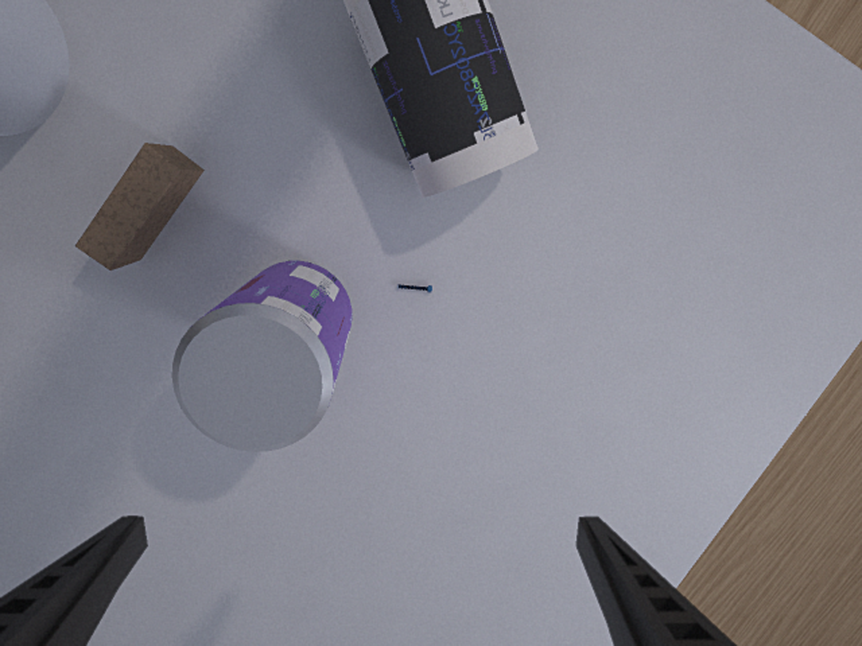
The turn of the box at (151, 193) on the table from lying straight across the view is 51°.
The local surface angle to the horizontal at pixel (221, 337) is 0°.
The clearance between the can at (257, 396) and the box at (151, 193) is 58 mm.
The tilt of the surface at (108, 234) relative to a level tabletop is 0°.
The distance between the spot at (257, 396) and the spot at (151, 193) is 132 mm.
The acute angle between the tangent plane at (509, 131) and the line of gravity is 58°.
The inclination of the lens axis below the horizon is 75°.
